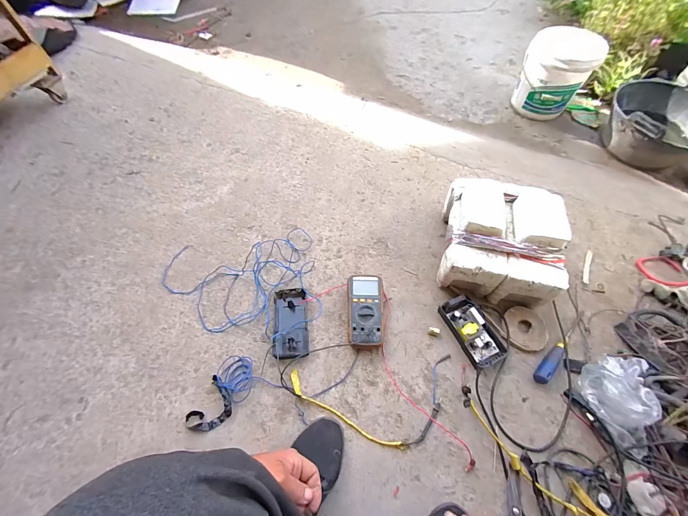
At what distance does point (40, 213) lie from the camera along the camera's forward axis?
0.911m

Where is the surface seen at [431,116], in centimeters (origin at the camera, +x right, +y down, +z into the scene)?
(38.3, -61.7, 127.4)

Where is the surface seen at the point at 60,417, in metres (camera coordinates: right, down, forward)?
(-0.594, 0.334, 0.613)

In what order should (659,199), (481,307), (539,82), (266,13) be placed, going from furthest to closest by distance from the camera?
(266,13) → (539,82) → (659,199) → (481,307)

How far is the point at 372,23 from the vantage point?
1.586 meters

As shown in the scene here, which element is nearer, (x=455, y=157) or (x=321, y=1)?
(x=455, y=157)

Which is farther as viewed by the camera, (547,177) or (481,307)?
(547,177)

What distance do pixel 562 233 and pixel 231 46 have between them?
1769 mm

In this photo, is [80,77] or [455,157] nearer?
[455,157]

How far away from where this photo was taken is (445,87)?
136.0cm

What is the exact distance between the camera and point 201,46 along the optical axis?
1.582 metres

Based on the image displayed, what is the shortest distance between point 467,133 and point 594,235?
23.59 inches

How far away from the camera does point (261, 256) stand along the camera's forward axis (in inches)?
32.56

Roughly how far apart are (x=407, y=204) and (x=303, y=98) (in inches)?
26.93

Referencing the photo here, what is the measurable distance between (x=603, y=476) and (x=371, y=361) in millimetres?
505

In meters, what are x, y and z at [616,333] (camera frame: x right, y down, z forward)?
(0.697, 0.193, 0.751)

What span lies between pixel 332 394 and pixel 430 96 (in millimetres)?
1313

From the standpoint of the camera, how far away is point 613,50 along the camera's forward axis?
120.2 centimetres

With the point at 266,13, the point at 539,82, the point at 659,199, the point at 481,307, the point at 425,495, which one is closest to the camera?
the point at 425,495

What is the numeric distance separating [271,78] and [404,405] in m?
1.412

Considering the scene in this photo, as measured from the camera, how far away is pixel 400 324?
752 mm

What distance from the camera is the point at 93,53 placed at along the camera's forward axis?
4.642 ft

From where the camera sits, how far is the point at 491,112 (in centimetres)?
127.6
